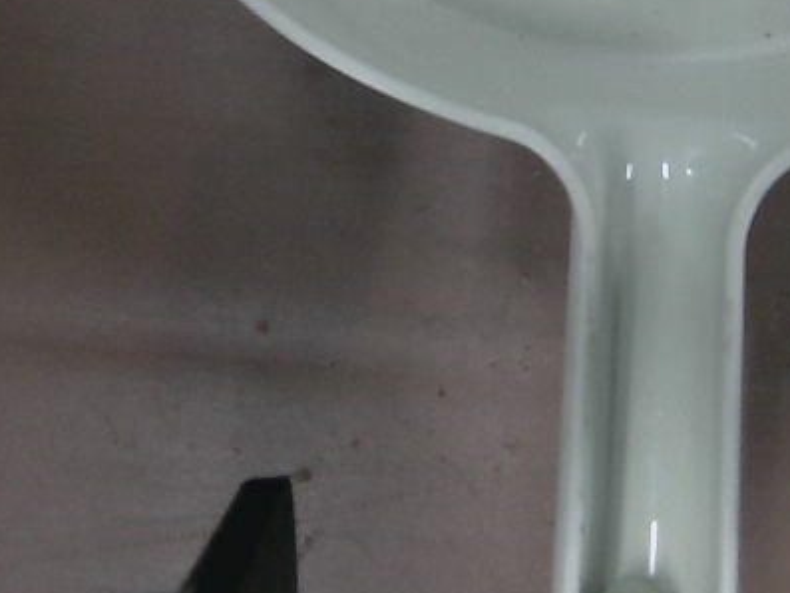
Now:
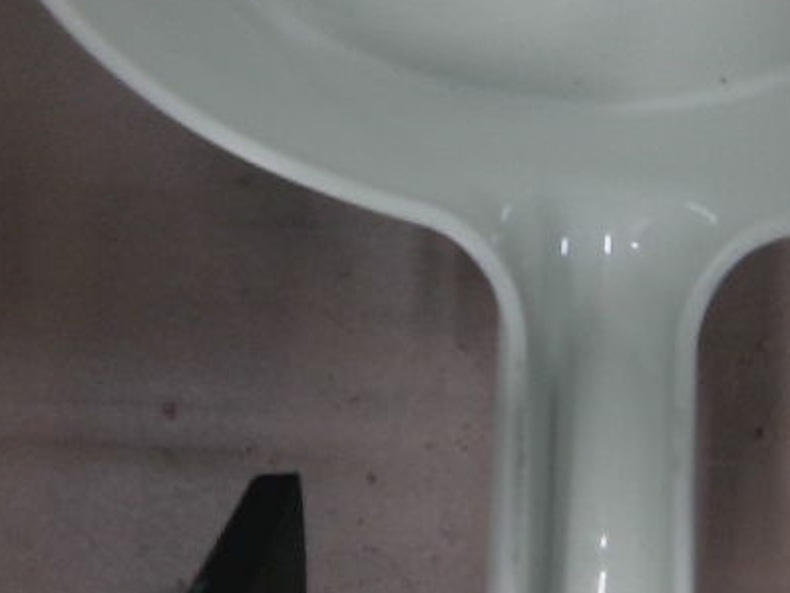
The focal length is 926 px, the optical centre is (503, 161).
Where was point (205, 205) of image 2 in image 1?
[299, 142]
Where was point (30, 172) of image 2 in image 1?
[145, 110]
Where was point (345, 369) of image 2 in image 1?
[420, 293]
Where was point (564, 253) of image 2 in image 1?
[628, 178]
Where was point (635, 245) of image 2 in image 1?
[689, 172]
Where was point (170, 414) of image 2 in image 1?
[262, 330]
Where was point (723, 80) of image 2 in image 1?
[768, 34]
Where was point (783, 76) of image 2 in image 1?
out of view
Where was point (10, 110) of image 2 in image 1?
[129, 54]
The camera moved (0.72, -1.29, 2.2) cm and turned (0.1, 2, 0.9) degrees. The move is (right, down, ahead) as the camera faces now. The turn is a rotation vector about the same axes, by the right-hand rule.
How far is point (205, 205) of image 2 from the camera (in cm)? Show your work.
Match in image 1: (299, 142)
Lens distortion: small
With the camera's turn undone = (299, 142) rotated by (-0.1, -2, -0.9) degrees = (265, 147)
Disparity in x = 265 - 205 = 60 px
Pixels from centre = 265 - 503 = -238 px
Depth = (focal length * move right - pixels from centre * move ahead) / disparity = (926 * 0.72 - (-238) * 2.2) / 60 = (666.72 - (-523.6)) / 60 = 1190.32 / 60 = 19.8 cm
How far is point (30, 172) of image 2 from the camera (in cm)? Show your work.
Match in image 1: (145, 110)
Lens distortion: small
With the camera's turn undone = (145, 110) rotated by (-0.1, -2, -0.9) degrees = (107, 117)
Disparity in x = 107 - 30 = 77 px
Pixels from centre = 107 - 503 = -396 px
Depth = (focal length * move right - pixels from centre * move ahead) / disparity = (926 * 0.72 - (-396) * 2.2) / 77 = (666.72 - (-871.2)) / 77 = 1537.92 / 77 = 20.0 cm
